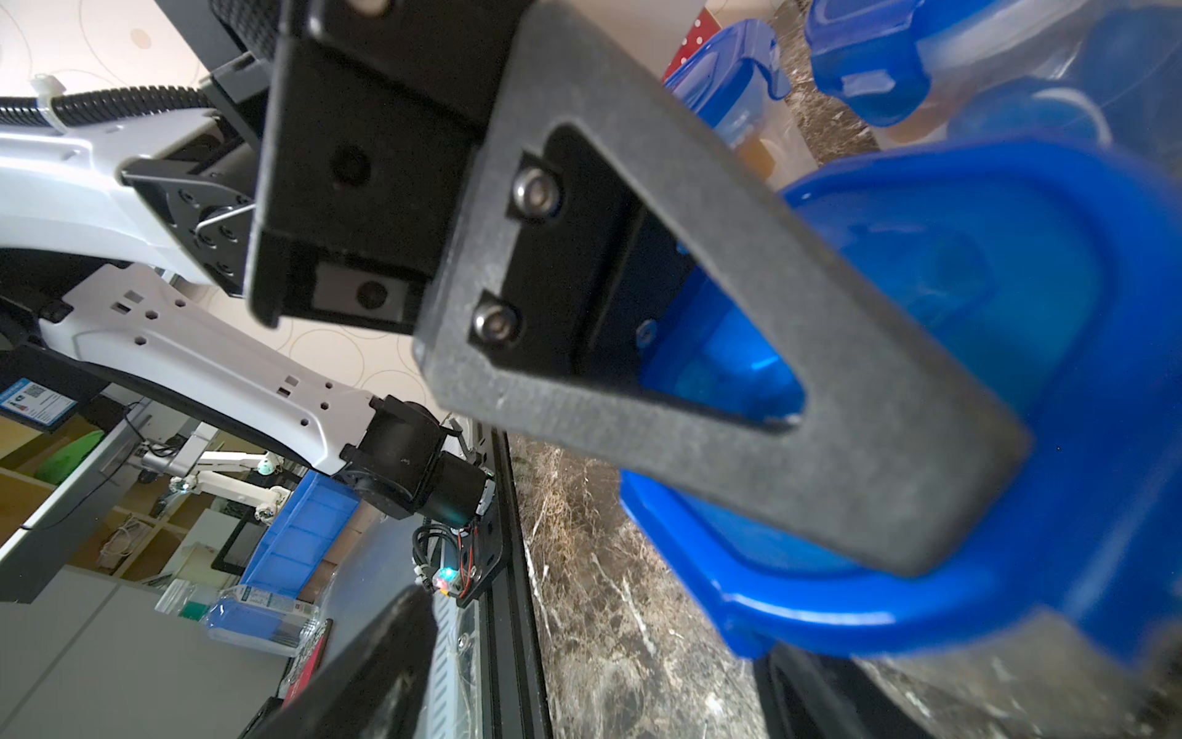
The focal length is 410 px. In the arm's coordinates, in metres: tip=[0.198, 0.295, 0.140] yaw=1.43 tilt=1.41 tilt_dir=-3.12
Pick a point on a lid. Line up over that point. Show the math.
Lid: at (711, 80)
Spot straight below the gripper: (842, 724)
Error right in the image ≈ 0.090 m (as if seen from straight overhead; perspective puts the point's pixel left of the landing spot)
Error up in the image ≈ 0.168 m
Image right, in the arm's axes = (cos(yaw), sin(yaw)) = (cos(1.43), sin(1.43)) = (0.140, 0.990)
Image up, in the arm's axes = (-sin(yaw), cos(yaw)) = (-0.990, 0.140)
Move = error right * image right + error up * image up = 0.090 * (0.140, 0.990) + 0.168 * (-0.990, 0.140) = (-0.154, 0.113) m
Target = tip + move = (0.198, 0.295) + (-0.154, 0.113) = (0.044, 0.408) m
Length of the move = sqrt((-0.154)^2 + 0.113^2) = 0.191 m
Lined up already (within 0.02 m)? 0.191 >= 0.02, so no
